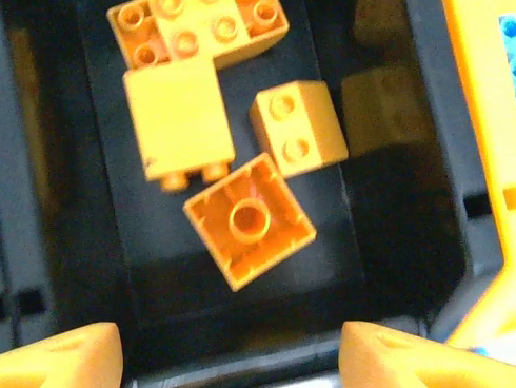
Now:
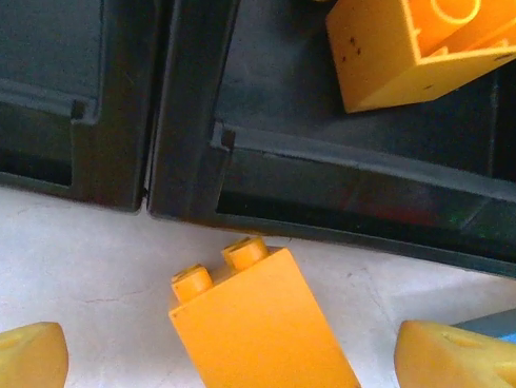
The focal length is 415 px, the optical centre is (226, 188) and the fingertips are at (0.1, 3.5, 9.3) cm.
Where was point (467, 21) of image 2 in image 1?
[262, 238]
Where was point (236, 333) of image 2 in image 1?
out of view
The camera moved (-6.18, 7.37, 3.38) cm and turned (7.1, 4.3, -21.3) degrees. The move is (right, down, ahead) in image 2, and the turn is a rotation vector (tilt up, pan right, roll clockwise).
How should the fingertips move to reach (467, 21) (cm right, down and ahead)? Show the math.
Match in image 1: (262, 238)
Lens distortion: small
Without the rotation = (262, 238) rotated by (-7.1, -4.3, 21.3) degrees = (201, 294)
Disparity in y = 294 - 21 = 273 px
Pixels from centre = 294 - 188 = 106 px
Depth = (focal length · move down - pixels from centre · move ahead) / disparity = (415 · 7.37 - 106 · 3.38) / 273 = (3058.55 - 358.28) / 273 = 2700.27 / 273 = 9.9 cm
Right of the camera = (x - centre x) · depth / focal length = (467 - 226) · 9.9 / 415 = 5.7 cm
Down from the camera = (y - centre y) · depth / focal length = (21 - 188) · 9.9 / 415 = -4.0 cm
Offset = (right, down, depth) - fingertips = (5.7, -4.0, 9.9) - (0.1, 3.5, 9.3) = (5.6, -7.5, 0.6) cm
Is that point where the fingertips would close? no
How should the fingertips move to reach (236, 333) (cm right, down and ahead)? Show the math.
Match in image 1: out of view, so can't triangulate
Depth ≈ 9.3 cm
Right of the camera = (x - centre x) · depth / focal length = (236 - 226) · 9.3 / 415 = 0.2 cm
Down from the camera = (y - centre y) · depth / focal length = (333 - 188) · 9.3 / 415 = 3.2 cm
Offset = (right, down, depth) - fingertips = (0.2, 3.2, 9.3) - (0.1, 3.5, 9.3) = (0.1, -0.3, 0.0) cm
Is that point where the fingertips would close? yes
